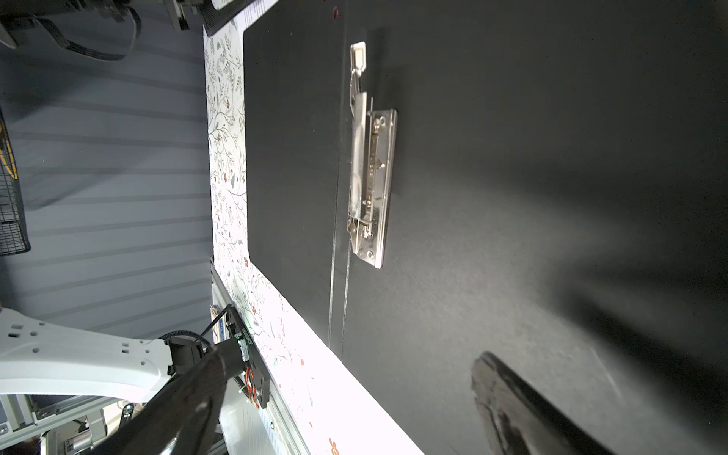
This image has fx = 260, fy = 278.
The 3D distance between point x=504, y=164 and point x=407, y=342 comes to 4.7 inches.
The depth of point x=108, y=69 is 18.9 inches.
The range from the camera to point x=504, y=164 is 4.5 inches.
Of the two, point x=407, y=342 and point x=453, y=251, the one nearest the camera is point x=453, y=251.
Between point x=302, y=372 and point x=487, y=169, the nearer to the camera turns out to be point x=487, y=169.
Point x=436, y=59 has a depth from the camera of 5.3 inches.
